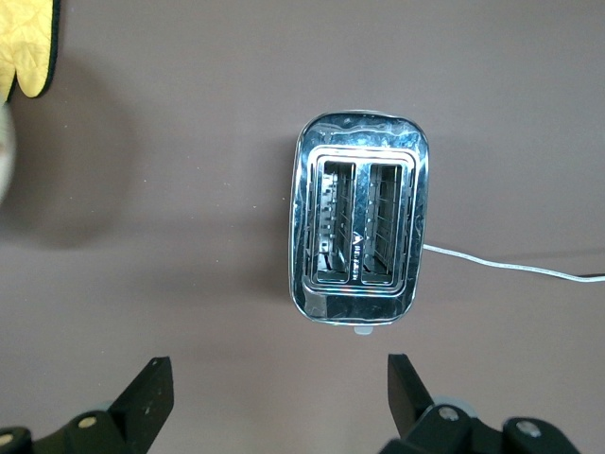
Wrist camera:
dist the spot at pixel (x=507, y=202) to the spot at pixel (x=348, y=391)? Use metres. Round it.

I'd say 0.41 m.

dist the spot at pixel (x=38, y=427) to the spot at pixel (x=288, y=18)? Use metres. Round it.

I'd say 0.81 m.

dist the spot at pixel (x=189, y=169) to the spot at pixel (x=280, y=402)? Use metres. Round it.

I'd say 0.42 m.

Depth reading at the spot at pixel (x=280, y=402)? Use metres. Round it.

Estimated at 0.64 m.

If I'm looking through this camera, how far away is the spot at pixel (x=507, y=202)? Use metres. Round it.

It's roughly 0.59 m from the lens.

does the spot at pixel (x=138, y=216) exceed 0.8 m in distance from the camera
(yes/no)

no

